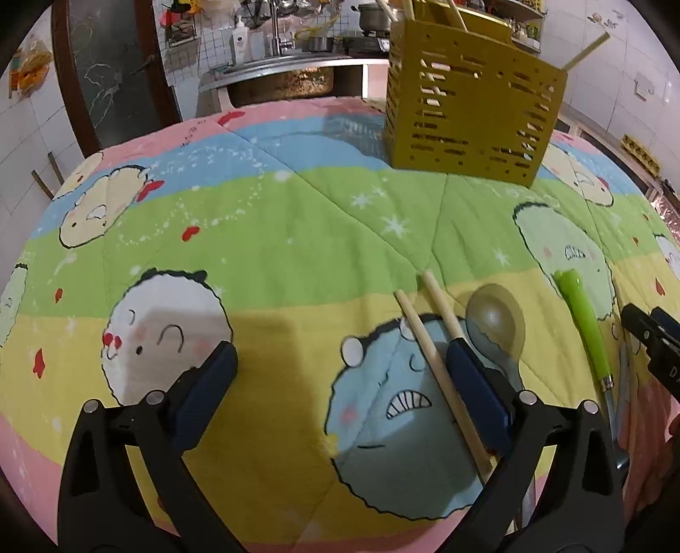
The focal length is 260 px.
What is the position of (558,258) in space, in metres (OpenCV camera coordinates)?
(0.160, -0.009, 0.143)

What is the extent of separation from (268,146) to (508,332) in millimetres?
244

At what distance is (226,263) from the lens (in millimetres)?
147

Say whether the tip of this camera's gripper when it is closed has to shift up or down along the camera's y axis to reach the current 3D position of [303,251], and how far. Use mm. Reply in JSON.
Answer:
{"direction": "up", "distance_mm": 46}

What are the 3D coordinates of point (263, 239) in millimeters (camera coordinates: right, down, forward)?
(-47, -19, 156)

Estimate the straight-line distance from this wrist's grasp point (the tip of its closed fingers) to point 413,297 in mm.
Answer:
43

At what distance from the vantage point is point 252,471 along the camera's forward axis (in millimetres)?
81

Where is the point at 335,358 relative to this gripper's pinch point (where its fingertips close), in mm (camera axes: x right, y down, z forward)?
(-2, 5, -17)

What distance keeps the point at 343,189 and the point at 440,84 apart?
0.113m

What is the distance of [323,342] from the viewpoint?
0.388 ft

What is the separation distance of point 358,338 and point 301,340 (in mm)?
27

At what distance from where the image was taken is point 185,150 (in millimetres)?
244

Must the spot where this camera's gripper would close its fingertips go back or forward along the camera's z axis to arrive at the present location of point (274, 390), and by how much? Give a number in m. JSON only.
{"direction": "back", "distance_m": 0.026}

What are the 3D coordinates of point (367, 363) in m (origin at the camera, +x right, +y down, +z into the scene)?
(0.012, 0.041, 0.112)

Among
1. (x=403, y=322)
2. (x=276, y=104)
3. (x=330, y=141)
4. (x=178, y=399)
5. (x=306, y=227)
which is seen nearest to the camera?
(x=178, y=399)

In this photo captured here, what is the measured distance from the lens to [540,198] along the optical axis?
0.623 ft

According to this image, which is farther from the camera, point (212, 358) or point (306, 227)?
point (306, 227)

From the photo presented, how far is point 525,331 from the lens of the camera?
0.114 meters

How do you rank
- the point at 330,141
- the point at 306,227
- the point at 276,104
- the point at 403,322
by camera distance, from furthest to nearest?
1. the point at 276,104
2. the point at 330,141
3. the point at 306,227
4. the point at 403,322

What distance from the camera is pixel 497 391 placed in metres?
0.068

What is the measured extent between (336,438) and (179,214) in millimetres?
187

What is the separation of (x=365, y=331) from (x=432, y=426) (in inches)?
2.14

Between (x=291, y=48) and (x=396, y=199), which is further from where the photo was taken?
(x=291, y=48)

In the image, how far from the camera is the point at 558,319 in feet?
0.381

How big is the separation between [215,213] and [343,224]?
0.309 feet

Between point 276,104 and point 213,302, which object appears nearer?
point 213,302

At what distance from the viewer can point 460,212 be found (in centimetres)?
17.0
